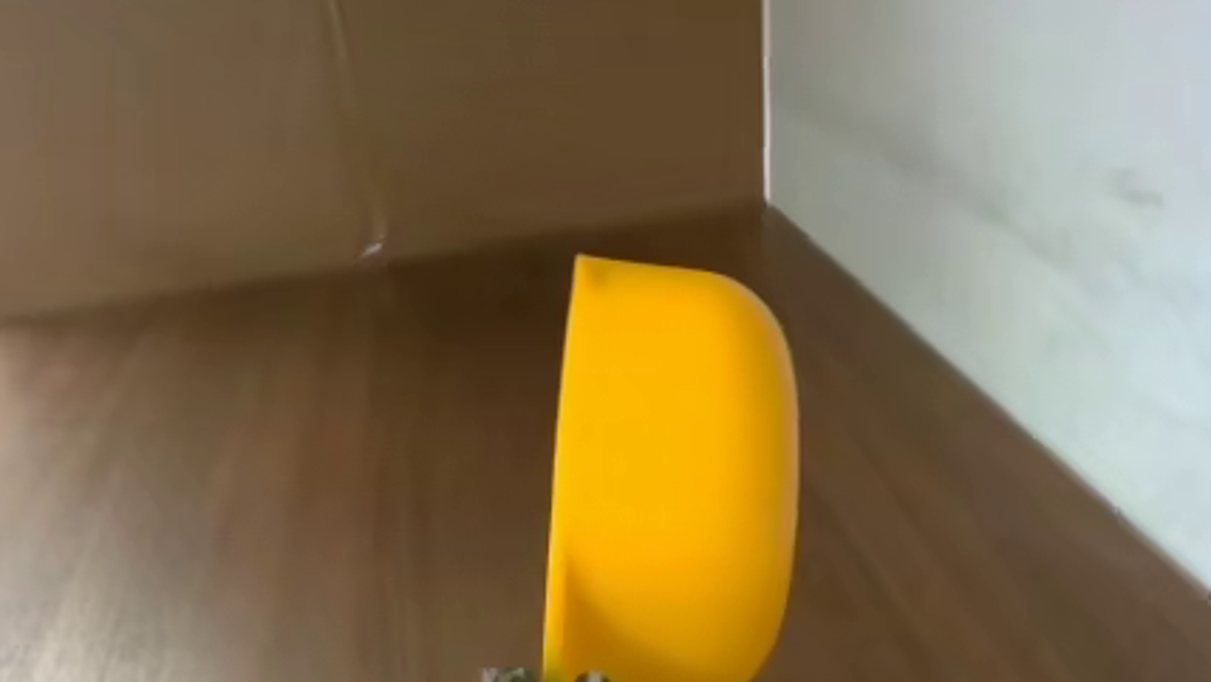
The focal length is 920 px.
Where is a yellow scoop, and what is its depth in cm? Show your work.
Pixel: (671, 516)
Edges: (557, 479), (796, 497)
Apparent span = √((796 − 557)² + (497 − 479)²) = 240 px
True span ≈ 3.0 cm
Depth = focal length × true span ÷ apparent span = 920 × 3.0 ÷ 240 = 11.5 cm
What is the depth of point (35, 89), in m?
0.828
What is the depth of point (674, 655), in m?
0.107
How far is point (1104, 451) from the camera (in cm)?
52.1
